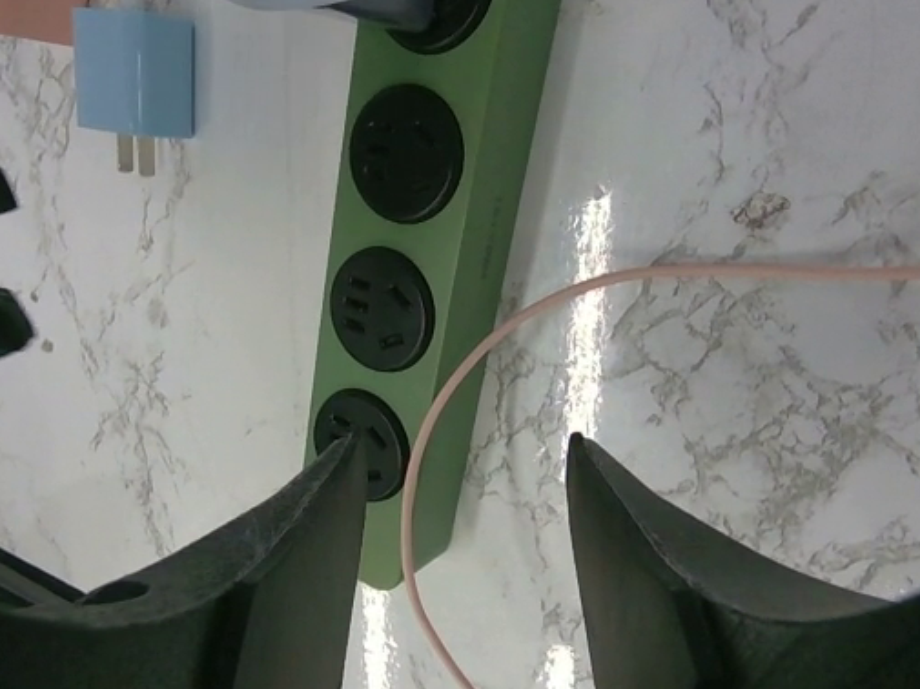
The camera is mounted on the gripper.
Query: Do you know how wide the light blue plug at (135, 53) is?
[A] 0.013 meters [B] 0.074 meters [C] 0.023 meters [D] 0.041 meters
Result: D
Query: From the camera, how far is the light blue plug at (135, 53)?
[A] 0.510 meters [B] 1.053 meters [C] 0.247 meters
Result: C
Query: Please give distance of the light blue plug at (135, 53) from the power strip at (443, 102).
[A] 0.062 meters [B] 0.133 meters
Result: B
